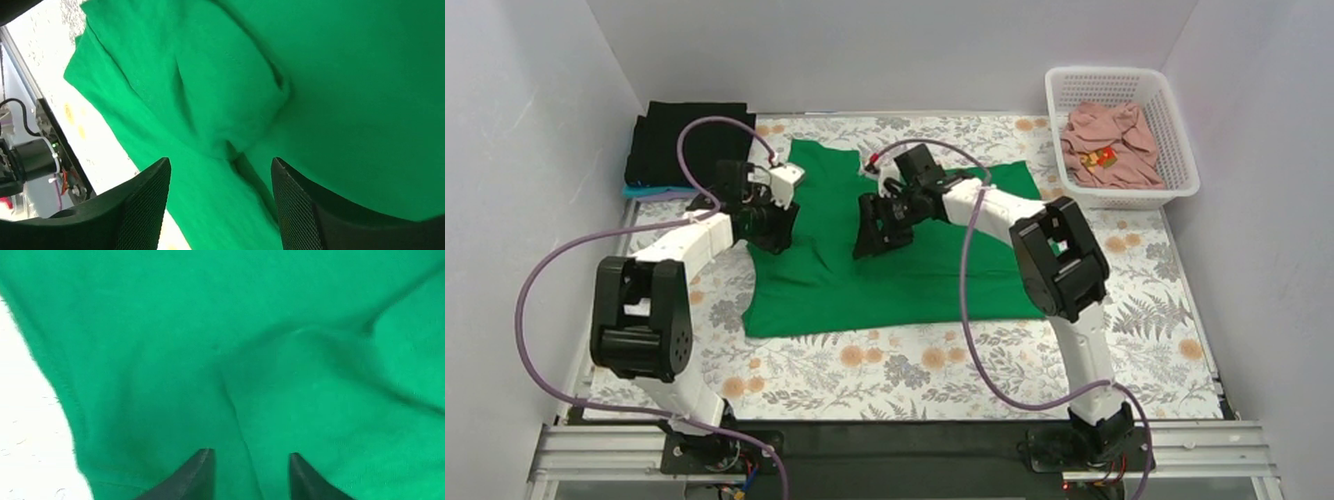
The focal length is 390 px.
1. How far away from the fingertips is the green shirt at 338,292? A rough figure will do.
0.09 m
